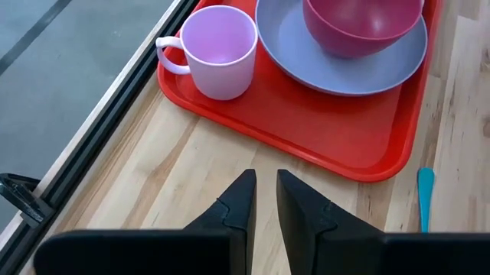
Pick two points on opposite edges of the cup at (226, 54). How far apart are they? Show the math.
Physical size ≈ 9.6 cm
Edges: (183, 25), (253, 72)
Apparent size = sqrt((253 - 183)^2 + (72 - 25)^2) = 84 px
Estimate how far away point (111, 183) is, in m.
0.304
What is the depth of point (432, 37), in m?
0.371
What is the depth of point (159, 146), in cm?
32.3
